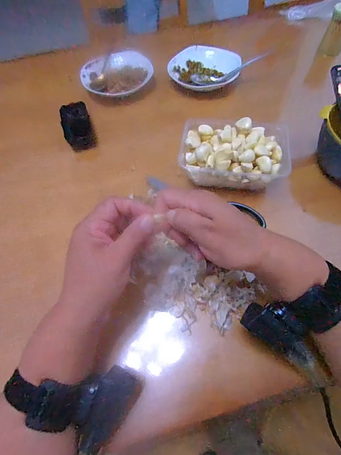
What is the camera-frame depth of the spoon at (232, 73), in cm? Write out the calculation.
Edges: (190, 78), (269, 53)
Physical size across the view ≈ 17.6 cm
Size in the image = √((269 − 190)² + (78 − 53)²) = 83 px
Focal length ≈ 250 px
Distance = focal length × physical size / size in the image = 250 × 17.6 / 83 = 53.0 cm
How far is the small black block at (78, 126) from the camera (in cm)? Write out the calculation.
Edges: (71, 102), (85, 150)
Physical size across the view ≈ 9.8 cm
Size in the image = √((85 − 71)² + (150 − 102)²) = 50 px
Distance = focal length × physical size / size in the image = 250 × 9.8 / 50 = 49.0 cm
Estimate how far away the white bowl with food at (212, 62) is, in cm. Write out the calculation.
Edges: (167, 64), (239, 75)
Physical size across the view ≈ 16.4 cm
Size in the image = √((239 − 167)² + (75 − 64)²) = 73 px
Distance = focal length × physical size / size in the image = 250 × 16.4 / 73 = 56.2 cm
